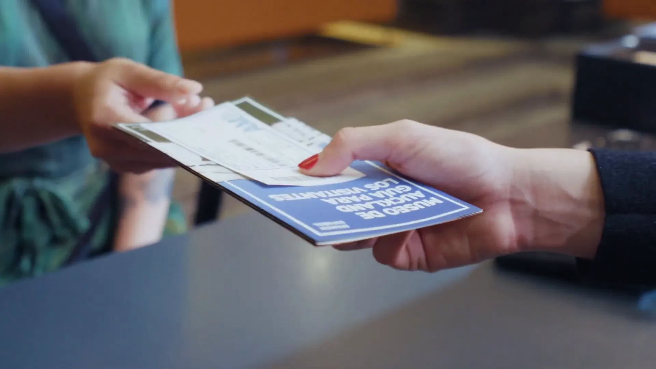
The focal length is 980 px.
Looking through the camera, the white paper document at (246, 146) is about 52.5 cm away.
